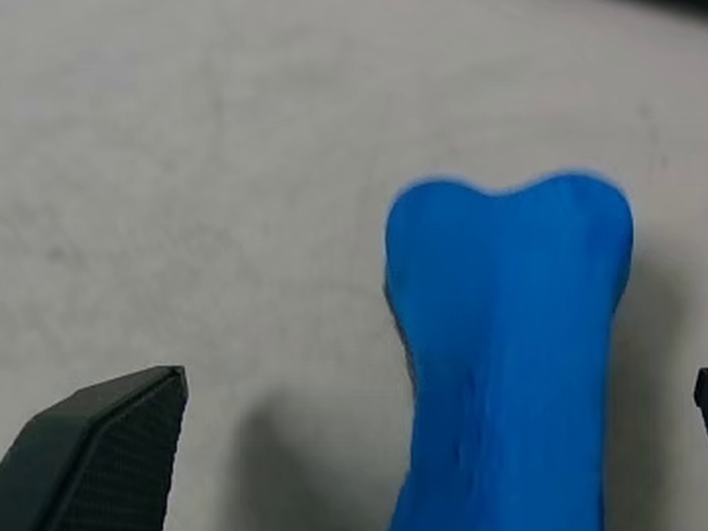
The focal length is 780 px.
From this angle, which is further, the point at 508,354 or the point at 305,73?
the point at 305,73

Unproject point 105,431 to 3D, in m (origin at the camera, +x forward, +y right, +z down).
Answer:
(0.074, -0.024, 0.016)

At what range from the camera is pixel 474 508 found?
0.09 meters

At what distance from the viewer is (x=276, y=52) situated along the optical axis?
0.487ft

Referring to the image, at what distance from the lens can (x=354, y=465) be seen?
11.3 cm

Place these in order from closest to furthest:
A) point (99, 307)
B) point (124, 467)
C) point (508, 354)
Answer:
1. point (124, 467)
2. point (508, 354)
3. point (99, 307)

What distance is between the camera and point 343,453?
4.48 inches

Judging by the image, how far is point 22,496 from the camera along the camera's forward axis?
0.07 meters

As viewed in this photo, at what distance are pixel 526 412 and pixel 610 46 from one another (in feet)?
0.26

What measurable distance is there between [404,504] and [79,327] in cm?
6.3

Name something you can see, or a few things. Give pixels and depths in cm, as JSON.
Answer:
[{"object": "eraser", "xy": [506, 453], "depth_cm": 9.3}]

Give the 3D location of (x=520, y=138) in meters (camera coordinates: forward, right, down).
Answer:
(0.137, 0.029, -0.022)

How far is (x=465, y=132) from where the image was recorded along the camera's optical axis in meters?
0.14

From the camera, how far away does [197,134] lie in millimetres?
142

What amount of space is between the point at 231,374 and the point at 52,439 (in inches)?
1.94

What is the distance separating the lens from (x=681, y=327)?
118mm

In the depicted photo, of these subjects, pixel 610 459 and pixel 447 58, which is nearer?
pixel 610 459
